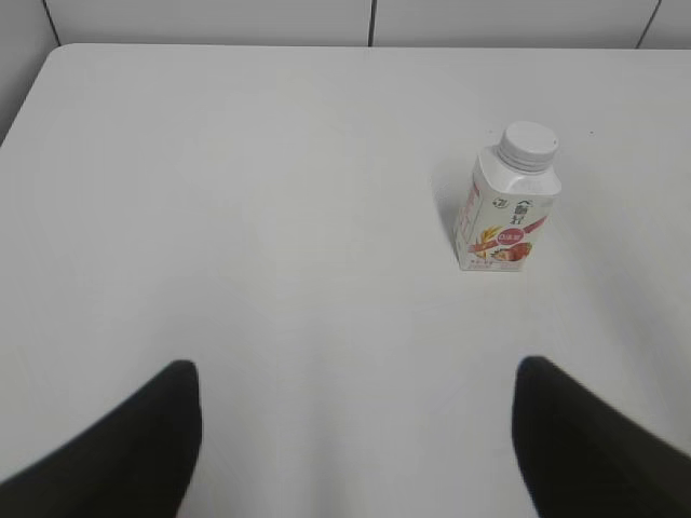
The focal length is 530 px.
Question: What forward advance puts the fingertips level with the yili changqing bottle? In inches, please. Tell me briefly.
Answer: The yili changqing bottle: 11.3 inches.

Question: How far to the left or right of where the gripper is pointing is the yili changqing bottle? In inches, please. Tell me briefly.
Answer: Just about 4.6 inches right.

